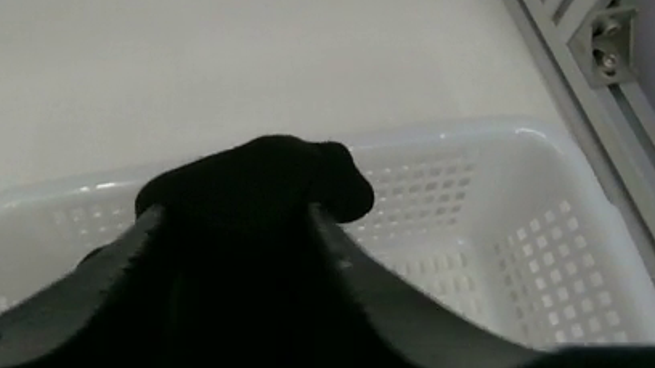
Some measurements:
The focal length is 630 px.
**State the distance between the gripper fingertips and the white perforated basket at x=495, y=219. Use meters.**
Approximately 0.304 meters.

